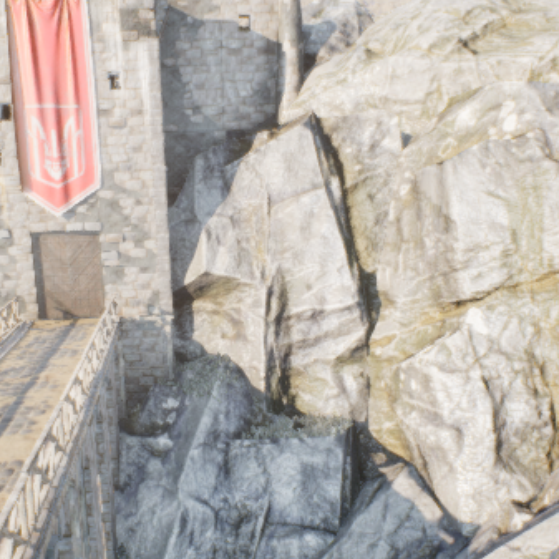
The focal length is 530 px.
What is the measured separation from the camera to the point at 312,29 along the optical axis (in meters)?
27.4

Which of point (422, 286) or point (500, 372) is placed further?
point (422, 286)

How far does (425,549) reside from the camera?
54.7ft

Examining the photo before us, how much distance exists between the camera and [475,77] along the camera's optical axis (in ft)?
72.4

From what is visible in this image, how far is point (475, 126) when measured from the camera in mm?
20676

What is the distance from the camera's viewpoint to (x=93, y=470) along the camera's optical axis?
1502 centimetres

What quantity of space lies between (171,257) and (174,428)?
26.1 ft

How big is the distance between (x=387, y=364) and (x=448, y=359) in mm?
3206

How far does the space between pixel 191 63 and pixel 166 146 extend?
4026 mm

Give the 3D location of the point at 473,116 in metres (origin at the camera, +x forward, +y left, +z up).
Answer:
(20.84, -6.95, 5.98)

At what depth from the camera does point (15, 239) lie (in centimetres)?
2181

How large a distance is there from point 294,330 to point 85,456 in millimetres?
10673

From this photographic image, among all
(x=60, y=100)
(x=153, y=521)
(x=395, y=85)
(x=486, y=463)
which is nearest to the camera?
(x=486, y=463)

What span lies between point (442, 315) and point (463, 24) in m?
12.9

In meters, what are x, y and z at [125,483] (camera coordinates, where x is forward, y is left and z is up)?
(21.06, 6.40, -8.39)

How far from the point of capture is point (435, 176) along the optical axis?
814 inches

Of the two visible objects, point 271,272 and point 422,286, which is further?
point 271,272

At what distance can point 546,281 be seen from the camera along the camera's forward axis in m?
17.4

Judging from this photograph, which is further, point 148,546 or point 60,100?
point 60,100

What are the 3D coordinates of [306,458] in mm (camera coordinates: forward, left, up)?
(19817, -859, -6593)

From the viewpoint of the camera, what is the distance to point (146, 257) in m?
23.2

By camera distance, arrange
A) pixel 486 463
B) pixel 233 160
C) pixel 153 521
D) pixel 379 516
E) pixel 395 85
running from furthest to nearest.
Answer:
pixel 233 160
pixel 395 85
pixel 153 521
pixel 379 516
pixel 486 463

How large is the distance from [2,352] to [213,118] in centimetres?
1459
